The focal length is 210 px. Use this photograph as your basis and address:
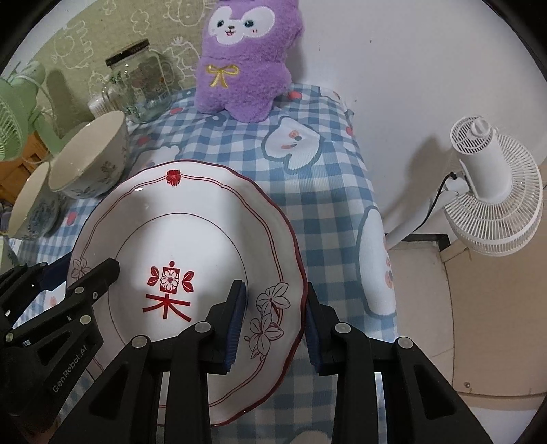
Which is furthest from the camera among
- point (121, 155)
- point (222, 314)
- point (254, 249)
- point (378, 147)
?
point (378, 147)

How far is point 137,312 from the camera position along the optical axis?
0.404 feet

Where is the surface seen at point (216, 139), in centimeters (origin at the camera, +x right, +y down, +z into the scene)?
(-6.7, -11.7, 23.3)

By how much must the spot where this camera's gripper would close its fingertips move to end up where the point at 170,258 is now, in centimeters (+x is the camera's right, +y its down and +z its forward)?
(-7.3, -2.0, 0.8)

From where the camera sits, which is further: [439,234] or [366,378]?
[439,234]

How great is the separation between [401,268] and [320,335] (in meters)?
1.061

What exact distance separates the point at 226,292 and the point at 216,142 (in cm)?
18.5

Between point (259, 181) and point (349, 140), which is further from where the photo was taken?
point (349, 140)

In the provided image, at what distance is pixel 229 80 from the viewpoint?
0.198 m

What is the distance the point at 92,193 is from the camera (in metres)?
0.168

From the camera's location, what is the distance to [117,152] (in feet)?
0.548

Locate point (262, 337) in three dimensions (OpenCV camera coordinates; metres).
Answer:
(-0.005, 0.054, 0.102)

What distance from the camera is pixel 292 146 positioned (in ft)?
0.725

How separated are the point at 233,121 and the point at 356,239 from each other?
0.216m

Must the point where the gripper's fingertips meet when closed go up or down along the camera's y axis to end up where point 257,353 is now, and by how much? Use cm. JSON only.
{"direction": "down", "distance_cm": 2.7}

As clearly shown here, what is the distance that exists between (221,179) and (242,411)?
0.452ft

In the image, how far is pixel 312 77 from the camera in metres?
0.290

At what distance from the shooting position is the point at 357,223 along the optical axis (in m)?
0.178

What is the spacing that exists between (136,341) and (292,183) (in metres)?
0.183

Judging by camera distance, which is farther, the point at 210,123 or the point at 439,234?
the point at 439,234

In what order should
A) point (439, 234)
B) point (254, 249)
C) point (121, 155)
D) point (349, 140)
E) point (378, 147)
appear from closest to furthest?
1. point (254, 249)
2. point (121, 155)
3. point (349, 140)
4. point (378, 147)
5. point (439, 234)

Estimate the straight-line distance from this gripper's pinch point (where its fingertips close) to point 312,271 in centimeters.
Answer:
5.0

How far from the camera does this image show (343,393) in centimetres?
4.8

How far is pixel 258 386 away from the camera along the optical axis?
86mm

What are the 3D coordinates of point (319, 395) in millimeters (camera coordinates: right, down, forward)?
(36, 122, 123)

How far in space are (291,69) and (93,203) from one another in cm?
36.9

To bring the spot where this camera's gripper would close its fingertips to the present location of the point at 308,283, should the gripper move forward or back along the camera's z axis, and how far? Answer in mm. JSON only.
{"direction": "back", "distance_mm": 25}
